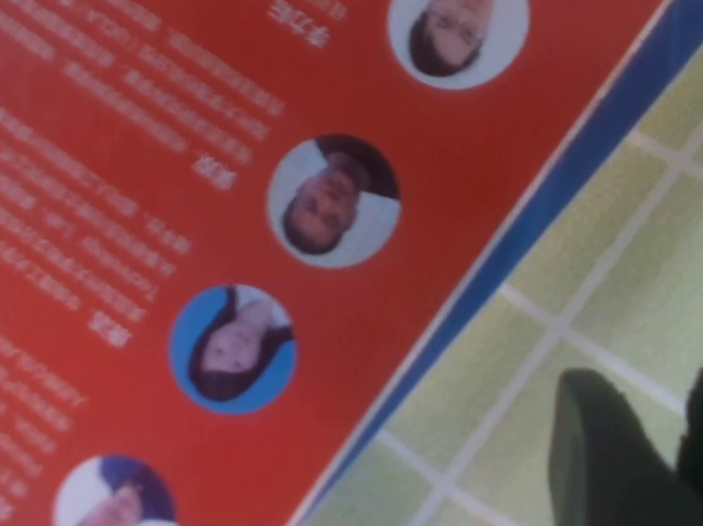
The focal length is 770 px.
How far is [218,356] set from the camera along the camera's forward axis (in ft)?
0.483

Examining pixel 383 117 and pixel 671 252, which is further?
pixel 671 252

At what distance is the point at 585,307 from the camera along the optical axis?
17.2cm

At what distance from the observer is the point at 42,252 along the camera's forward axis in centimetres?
15.3

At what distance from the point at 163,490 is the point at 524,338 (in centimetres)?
8.3

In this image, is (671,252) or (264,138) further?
(671,252)

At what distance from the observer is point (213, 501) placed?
146mm

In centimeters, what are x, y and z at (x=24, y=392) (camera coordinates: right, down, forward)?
(-6.3, 2.5, 15.1)

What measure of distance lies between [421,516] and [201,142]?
0.094 metres

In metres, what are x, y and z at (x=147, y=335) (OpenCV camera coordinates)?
(-0.039, 0.014, 0.149)

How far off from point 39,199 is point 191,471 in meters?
0.061

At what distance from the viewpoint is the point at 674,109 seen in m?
0.173

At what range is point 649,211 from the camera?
0.172 m

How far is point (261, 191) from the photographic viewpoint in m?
0.149

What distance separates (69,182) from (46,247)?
0.045ft

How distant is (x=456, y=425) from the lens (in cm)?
17.3

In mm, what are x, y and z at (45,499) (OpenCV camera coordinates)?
(-59, 46, 148)

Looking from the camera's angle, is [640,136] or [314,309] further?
[640,136]

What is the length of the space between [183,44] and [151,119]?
16 mm

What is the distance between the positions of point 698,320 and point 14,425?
14.3 centimetres

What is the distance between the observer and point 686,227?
171mm
